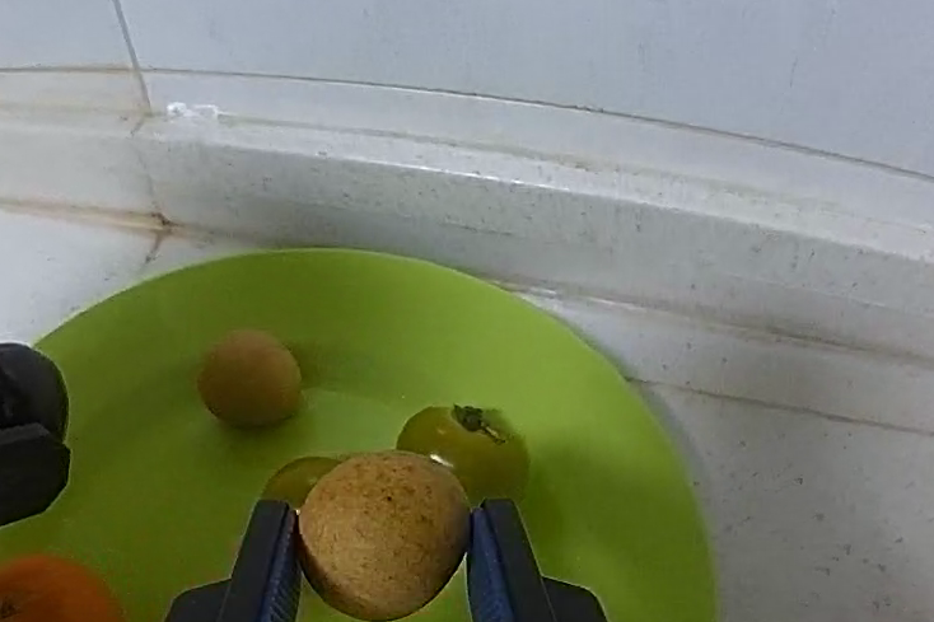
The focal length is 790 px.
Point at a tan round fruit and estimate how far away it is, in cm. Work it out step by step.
Location: (386, 534)
Endpoints: (384, 450), (384, 621)
Span in pixels = 621 - 450 = 171 px
Actual span ≈ 2.5 cm
Depth = focal length × actual span / span in pixels = 790 × 2.5 / 171 = 11.5 cm
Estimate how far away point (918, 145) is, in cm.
18.2
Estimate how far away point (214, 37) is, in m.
0.24
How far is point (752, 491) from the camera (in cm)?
19.9
